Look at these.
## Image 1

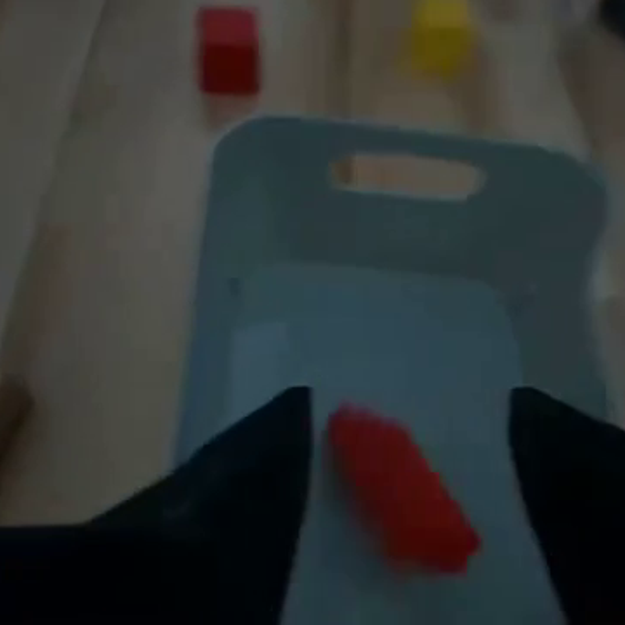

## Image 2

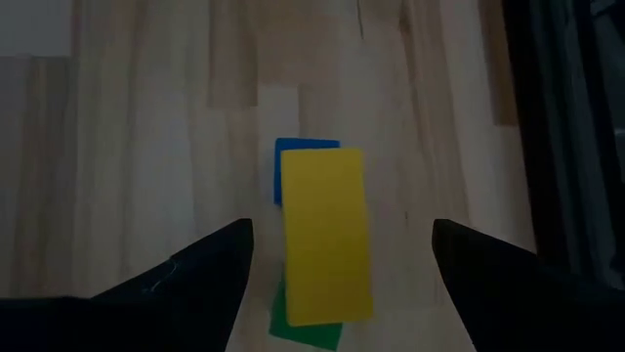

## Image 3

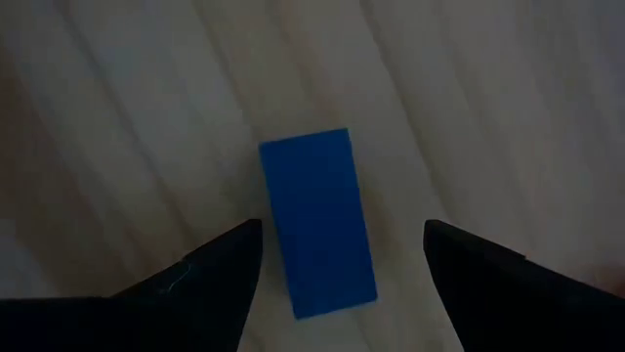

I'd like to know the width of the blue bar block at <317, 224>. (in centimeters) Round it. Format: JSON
{"answer_cm": 3}
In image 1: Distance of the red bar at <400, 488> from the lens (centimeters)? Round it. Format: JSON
{"answer_cm": 19}
